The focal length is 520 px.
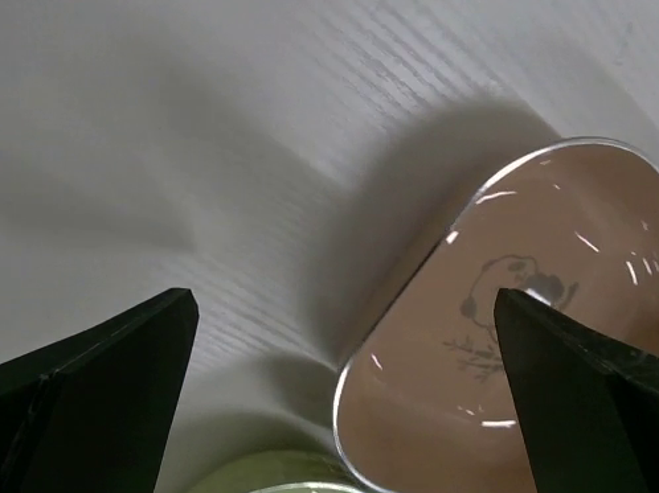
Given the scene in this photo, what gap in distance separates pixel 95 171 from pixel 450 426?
0.17m

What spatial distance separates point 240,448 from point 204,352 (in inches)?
1.88

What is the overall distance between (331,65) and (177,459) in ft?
0.50

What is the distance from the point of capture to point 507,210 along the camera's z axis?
18.6cm

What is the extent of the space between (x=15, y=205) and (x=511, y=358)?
0.14 metres

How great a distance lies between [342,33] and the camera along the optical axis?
150 millimetres

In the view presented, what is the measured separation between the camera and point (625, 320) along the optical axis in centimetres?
21.6

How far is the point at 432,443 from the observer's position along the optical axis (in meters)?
0.21

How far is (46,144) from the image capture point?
0.476 ft

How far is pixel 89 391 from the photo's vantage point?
0.10m

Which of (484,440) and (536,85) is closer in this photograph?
(536,85)

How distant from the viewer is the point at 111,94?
0.14 meters

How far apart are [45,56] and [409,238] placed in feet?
0.40

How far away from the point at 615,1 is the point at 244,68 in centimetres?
12.5

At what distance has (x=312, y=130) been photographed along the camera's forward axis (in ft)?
0.52

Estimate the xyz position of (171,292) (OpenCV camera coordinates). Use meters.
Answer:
(-0.043, 0.013, 0.146)

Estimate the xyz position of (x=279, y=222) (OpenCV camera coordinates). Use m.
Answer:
(-0.016, -0.008, 0.170)

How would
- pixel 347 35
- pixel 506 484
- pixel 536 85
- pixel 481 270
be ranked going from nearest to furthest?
pixel 347 35, pixel 536 85, pixel 481 270, pixel 506 484

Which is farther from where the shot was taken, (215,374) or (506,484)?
(506,484)

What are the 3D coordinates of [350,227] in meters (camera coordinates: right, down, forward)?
(0.007, -0.006, 0.176)

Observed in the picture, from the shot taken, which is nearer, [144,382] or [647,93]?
[144,382]

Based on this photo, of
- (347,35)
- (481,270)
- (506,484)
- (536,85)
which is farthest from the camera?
(506,484)

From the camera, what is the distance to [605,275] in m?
0.21
